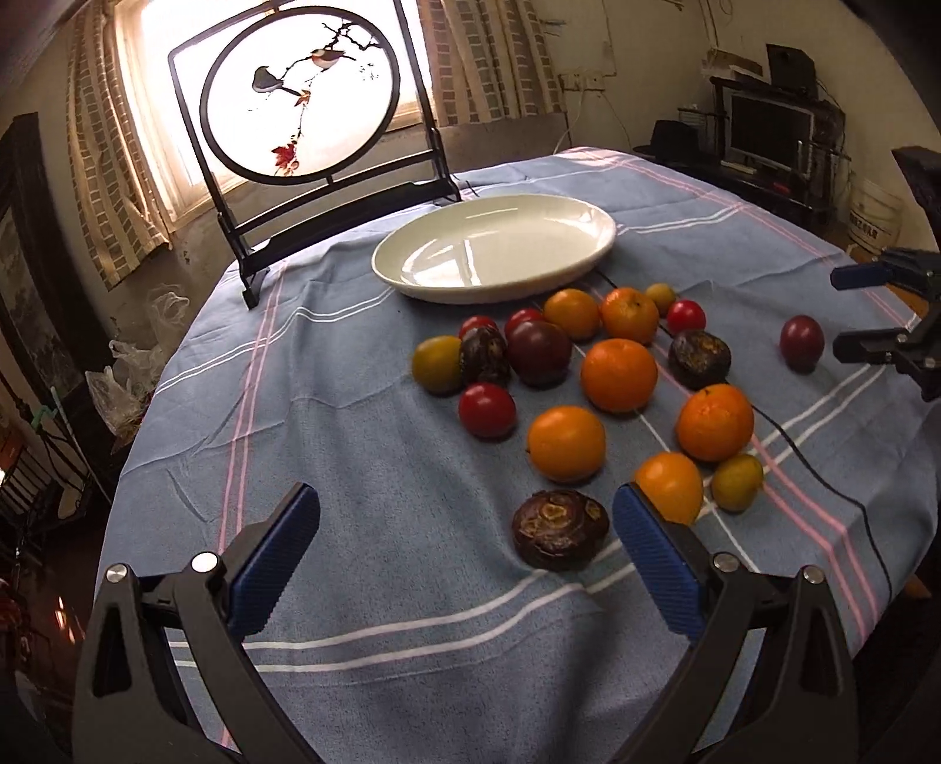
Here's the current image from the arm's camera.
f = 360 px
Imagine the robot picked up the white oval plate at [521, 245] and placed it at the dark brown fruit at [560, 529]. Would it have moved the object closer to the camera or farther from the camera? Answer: closer
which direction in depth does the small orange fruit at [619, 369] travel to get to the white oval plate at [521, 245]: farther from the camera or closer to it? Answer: farther
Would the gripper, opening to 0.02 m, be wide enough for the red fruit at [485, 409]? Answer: no
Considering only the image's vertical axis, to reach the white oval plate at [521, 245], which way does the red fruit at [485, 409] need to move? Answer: up
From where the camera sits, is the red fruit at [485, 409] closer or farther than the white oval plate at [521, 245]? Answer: closer
